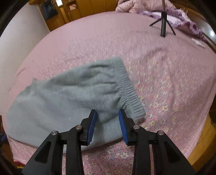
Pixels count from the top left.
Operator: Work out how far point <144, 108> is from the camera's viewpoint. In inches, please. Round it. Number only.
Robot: 5
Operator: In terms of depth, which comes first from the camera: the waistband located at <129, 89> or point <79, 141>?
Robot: point <79, 141>
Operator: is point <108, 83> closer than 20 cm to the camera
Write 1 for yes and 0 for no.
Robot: 1
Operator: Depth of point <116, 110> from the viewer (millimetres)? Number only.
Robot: 136
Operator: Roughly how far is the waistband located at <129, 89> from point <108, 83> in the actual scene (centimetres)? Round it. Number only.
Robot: 4
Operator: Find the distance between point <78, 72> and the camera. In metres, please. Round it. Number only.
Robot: 0.17
